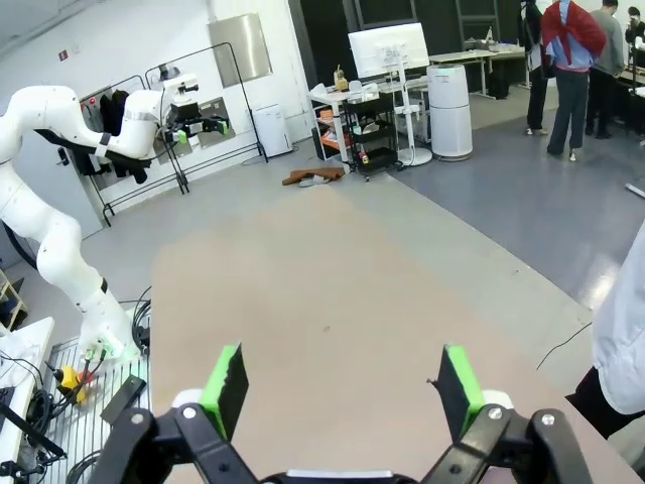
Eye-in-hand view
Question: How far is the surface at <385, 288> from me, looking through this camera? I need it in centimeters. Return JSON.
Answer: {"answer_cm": 68.7}

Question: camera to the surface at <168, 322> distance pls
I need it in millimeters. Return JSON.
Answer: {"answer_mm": 805}

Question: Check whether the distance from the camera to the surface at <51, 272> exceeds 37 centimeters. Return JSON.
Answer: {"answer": true}

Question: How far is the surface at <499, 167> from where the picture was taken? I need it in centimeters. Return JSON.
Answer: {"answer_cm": 257.4}

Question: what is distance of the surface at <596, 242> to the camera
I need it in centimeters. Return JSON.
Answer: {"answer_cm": 166.0}

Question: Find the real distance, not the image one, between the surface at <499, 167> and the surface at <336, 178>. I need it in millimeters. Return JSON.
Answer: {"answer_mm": 1369}

